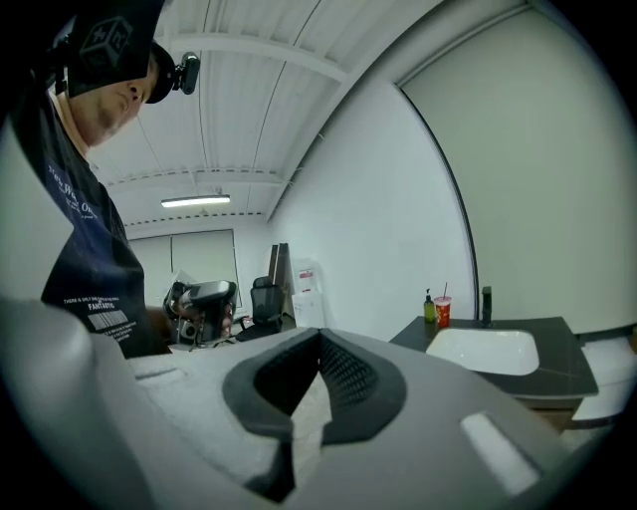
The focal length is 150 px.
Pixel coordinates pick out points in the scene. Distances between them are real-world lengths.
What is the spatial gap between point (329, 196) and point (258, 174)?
4.535 ft

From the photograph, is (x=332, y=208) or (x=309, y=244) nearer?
(x=332, y=208)

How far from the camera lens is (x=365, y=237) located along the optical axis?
1156mm

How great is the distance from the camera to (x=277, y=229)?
324.2 centimetres

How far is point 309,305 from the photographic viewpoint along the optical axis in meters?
1.710

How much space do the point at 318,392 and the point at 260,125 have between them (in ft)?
8.931

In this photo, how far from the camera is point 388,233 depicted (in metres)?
0.973

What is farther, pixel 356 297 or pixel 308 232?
pixel 308 232

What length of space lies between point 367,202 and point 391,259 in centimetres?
46.6

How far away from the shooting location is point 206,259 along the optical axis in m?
3.096

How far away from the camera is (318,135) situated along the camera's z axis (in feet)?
5.054

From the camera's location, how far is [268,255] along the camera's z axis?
2880 millimetres

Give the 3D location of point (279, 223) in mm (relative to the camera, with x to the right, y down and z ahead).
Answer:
(-888, -657, 3074)

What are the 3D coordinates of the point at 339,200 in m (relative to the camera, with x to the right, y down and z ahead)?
(0.176, -0.511, 1.369)

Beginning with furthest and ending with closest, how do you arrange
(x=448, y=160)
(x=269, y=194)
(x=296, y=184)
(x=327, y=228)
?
(x=269, y=194)
(x=296, y=184)
(x=327, y=228)
(x=448, y=160)

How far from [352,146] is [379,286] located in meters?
1.188

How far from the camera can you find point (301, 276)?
1777mm
